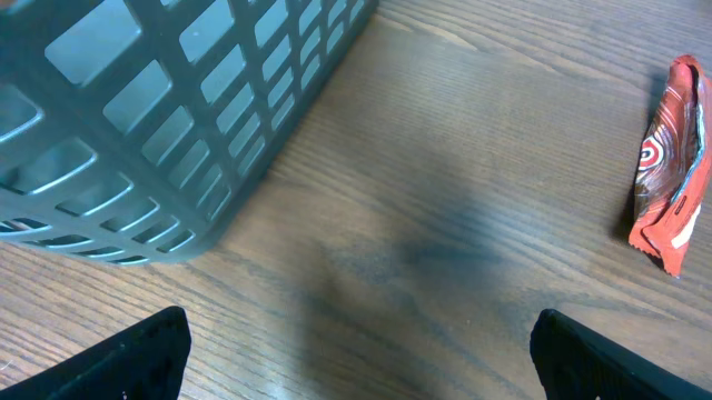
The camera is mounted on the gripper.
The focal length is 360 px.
Measured from the camera, the point at <583, 62> is 0.309m away.
The depth of the point at <694, 137> is 0.235m.
The point at <642, 56> sits 0.313m from the camera.
Of the point at <2, 272> and the point at <603, 163>, the one in front from the camera's view is the point at <2, 272>.
A string stretched from the point at <233, 160> to the point at <343, 109> would measure 0.118m.
In terms of distance to the camera, between the point at <343, 109> and the point at <233, 160> the larger belongs to the point at <343, 109>.
